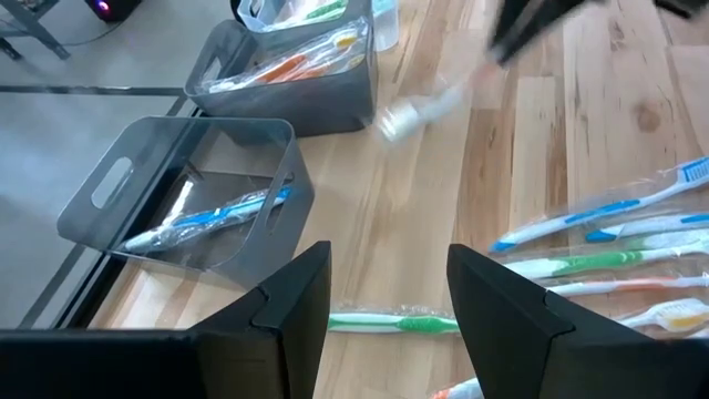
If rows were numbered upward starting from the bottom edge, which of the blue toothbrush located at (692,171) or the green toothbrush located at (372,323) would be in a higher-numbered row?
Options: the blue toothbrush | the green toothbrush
the blue toothbrush
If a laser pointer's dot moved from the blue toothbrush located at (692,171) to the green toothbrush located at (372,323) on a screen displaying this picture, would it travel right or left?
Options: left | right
left
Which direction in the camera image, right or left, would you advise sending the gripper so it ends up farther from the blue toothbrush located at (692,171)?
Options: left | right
left
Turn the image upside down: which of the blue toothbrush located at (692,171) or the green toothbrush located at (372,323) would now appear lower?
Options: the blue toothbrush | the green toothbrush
the blue toothbrush
